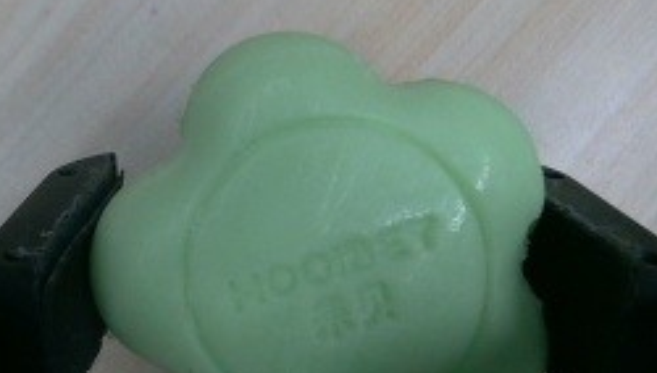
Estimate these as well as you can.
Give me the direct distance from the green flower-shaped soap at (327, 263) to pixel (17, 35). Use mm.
100 mm
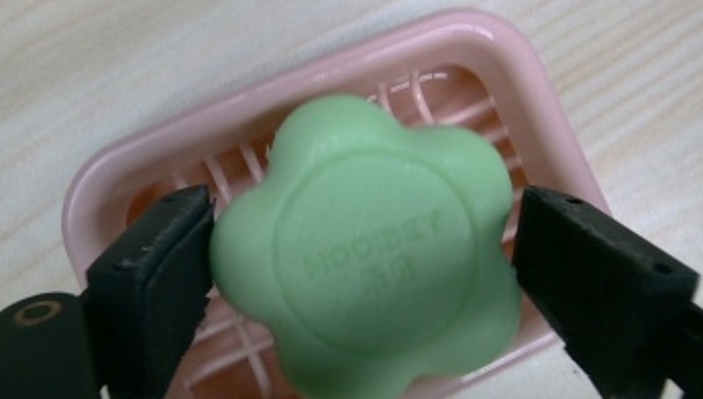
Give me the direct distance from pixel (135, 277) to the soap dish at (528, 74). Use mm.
115 mm
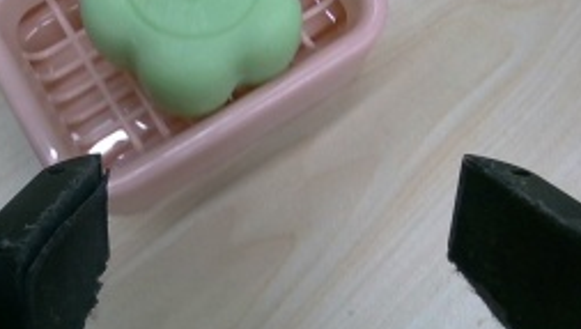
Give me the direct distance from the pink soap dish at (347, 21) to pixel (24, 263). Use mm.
137 mm
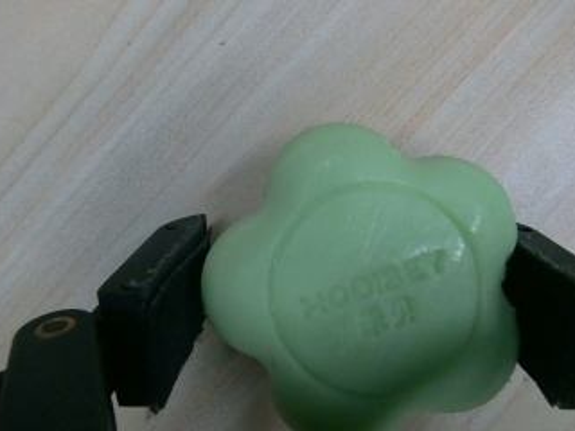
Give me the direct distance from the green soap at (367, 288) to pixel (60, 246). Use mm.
87 mm
